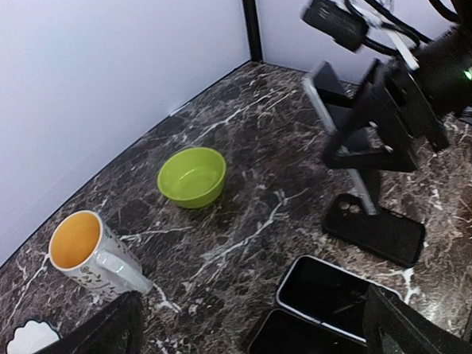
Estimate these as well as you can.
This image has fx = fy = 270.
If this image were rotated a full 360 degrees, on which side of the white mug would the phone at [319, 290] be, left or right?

Right

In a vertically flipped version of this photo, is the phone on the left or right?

Right

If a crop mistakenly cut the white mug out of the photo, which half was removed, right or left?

Left

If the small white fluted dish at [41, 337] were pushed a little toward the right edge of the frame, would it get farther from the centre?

No

